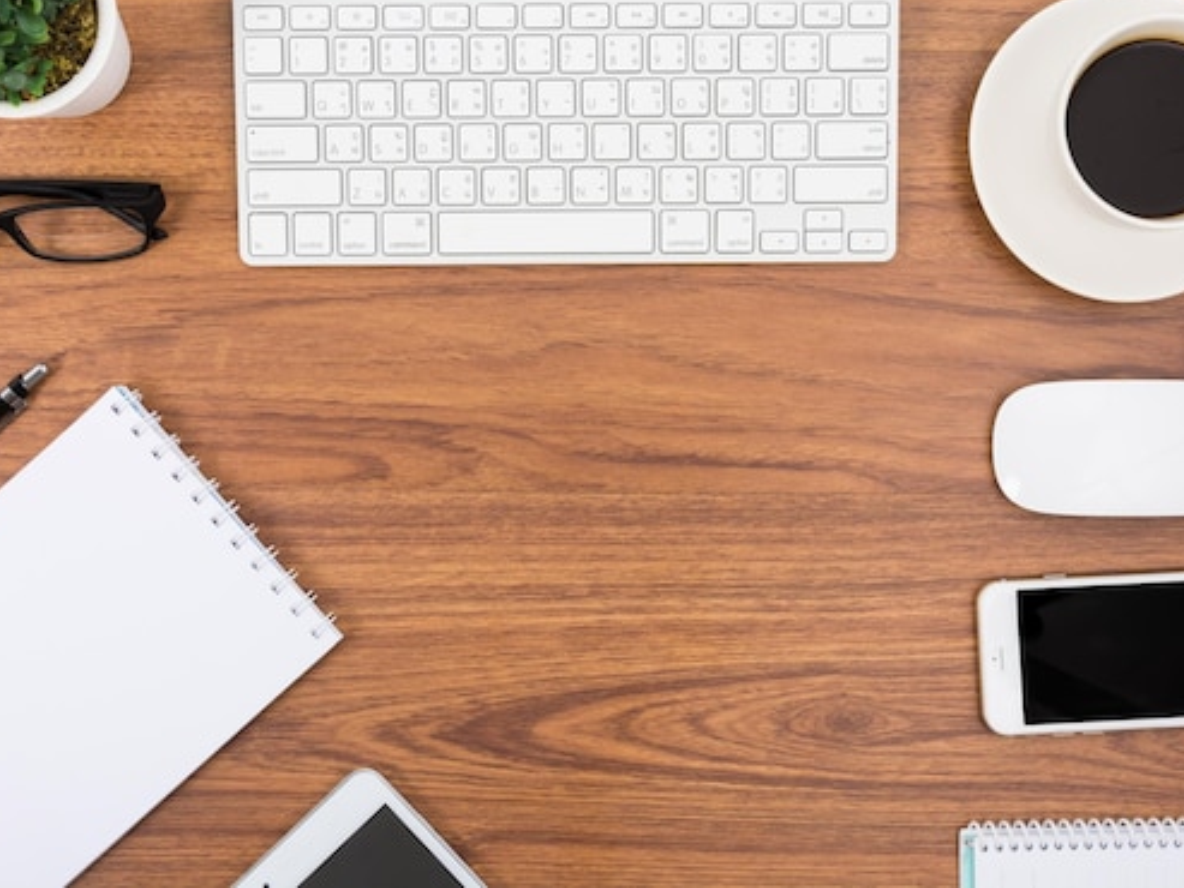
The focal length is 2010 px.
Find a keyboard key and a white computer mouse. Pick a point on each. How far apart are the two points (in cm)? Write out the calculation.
Keyboard key: pixel (546, 234), depth ~ 85.9 cm
White computer mouse: pixel (1127, 447), depth ~ 86.2 cm
Difference across the image ~ 26.6 cm
Depth difference = 86.2 - 85.9 = 0.3 cm
Total distance = sqrt(difference across the image**2 + depth difference**2) = sqrt(26.6**2 + 0.3**2) = 26.6 cm
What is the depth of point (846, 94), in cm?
85.7
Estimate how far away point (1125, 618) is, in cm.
87.7
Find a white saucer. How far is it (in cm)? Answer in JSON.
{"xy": [1053, 193], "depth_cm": 84.6}
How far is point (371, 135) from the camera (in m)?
0.852
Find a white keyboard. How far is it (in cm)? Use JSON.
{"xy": [565, 109], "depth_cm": 85.5}
